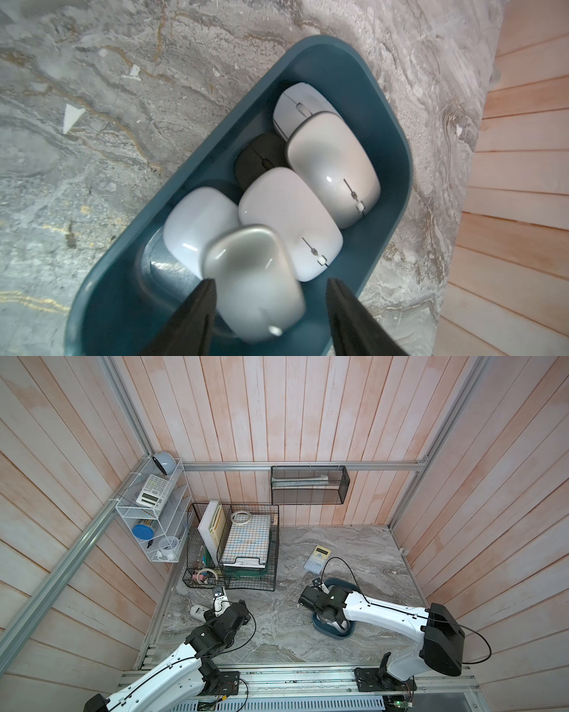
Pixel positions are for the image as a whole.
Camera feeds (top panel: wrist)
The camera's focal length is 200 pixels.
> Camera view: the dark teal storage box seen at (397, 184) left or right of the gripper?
right
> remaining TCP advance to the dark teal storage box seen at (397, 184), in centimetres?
10.9 cm
